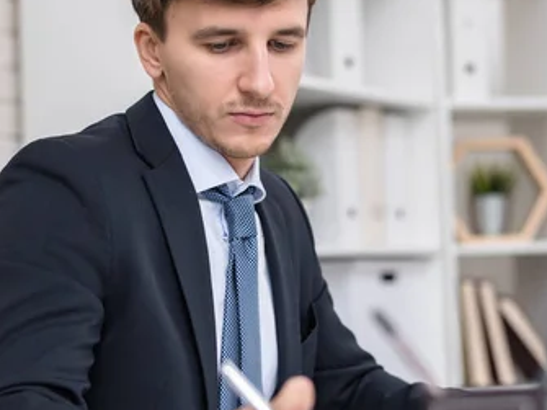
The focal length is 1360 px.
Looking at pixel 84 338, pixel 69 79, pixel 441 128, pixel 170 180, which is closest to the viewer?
pixel 84 338

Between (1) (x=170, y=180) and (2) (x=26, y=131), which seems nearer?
(1) (x=170, y=180)

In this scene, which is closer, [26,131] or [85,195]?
[85,195]

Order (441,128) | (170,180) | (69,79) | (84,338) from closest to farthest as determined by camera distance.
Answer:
(84,338), (170,180), (69,79), (441,128)

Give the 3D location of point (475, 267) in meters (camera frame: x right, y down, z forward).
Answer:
(0.56, 0.17, 3.78)

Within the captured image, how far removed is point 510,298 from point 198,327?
2475 millimetres

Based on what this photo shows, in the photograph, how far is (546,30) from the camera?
3.68 m

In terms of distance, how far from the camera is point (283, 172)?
10.3ft

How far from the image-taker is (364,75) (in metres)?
3.57

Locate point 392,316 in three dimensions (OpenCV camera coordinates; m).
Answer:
(0.28, 0.27, 3.24)

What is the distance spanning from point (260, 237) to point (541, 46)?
226cm

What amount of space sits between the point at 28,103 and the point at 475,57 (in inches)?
49.1

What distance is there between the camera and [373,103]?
11.0 ft

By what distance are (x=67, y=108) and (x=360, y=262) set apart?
0.84 meters

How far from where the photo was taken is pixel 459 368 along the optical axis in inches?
137

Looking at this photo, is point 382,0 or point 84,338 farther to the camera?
point 382,0

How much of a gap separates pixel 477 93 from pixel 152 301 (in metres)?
2.30

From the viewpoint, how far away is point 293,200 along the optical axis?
5.75ft

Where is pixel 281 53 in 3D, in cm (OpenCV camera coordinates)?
(1, -17, 150)

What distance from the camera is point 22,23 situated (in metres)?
2.91

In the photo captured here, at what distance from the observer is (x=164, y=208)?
1437 mm

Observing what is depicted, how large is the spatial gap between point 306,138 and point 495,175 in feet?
2.03

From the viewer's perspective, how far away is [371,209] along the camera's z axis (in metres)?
3.31
